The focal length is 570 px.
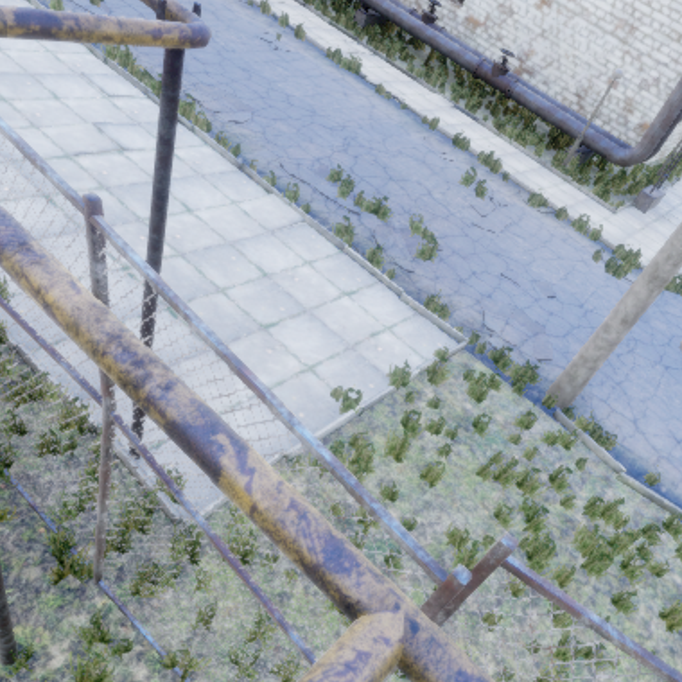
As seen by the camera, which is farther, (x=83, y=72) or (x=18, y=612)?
(x=83, y=72)

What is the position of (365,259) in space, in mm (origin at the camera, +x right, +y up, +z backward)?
(536, 1548, -11640)

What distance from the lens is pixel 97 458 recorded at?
6521 mm

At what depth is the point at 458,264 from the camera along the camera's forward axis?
12.8m

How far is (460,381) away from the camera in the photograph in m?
9.59

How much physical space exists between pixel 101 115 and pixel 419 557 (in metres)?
12.7

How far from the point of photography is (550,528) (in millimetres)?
7642

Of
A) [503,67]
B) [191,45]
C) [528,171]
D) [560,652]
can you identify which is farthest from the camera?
[503,67]

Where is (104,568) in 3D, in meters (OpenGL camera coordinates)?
(-2.12, -2.08, -5.22)

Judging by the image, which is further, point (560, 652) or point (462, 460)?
point (462, 460)

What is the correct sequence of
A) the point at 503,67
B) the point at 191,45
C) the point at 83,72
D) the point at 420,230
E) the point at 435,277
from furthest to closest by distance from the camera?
the point at 503,67, the point at 83,72, the point at 420,230, the point at 435,277, the point at 191,45

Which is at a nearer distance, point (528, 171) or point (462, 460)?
point (462, 460)

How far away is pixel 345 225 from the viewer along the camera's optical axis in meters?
11.8

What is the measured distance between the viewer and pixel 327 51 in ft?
67.9

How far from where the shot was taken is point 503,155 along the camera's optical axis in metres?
19.7

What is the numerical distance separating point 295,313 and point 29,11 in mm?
6697

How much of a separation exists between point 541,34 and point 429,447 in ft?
77.5

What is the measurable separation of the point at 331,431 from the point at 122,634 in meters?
3.49

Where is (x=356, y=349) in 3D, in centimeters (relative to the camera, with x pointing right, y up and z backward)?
(29, -18, -939)

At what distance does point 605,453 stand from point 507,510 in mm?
2583

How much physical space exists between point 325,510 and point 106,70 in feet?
39.2

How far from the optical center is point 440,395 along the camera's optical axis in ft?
30.0

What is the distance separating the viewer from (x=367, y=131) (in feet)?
55.6
